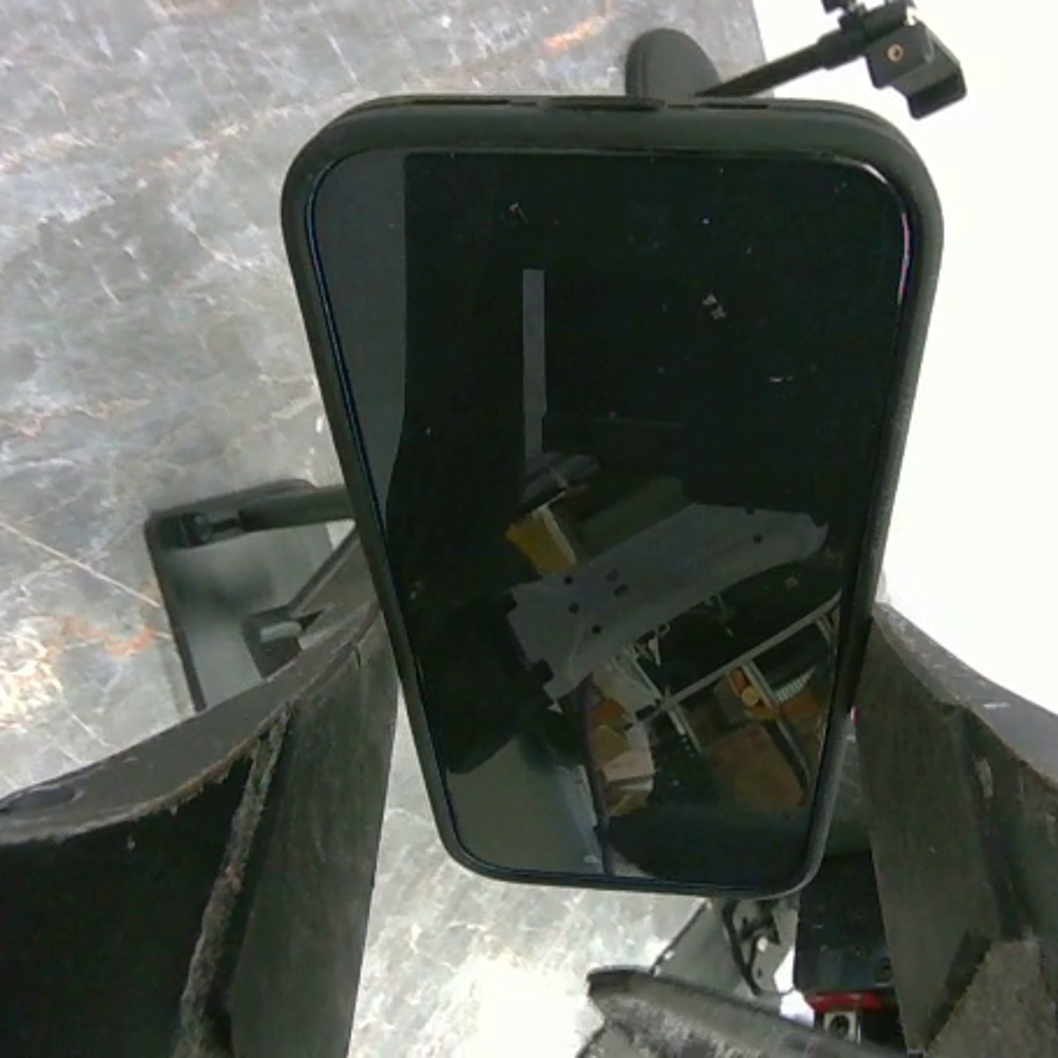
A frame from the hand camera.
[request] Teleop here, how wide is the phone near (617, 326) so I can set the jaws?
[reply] roughly 7 cm
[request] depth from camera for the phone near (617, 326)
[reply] roughly 10 cm
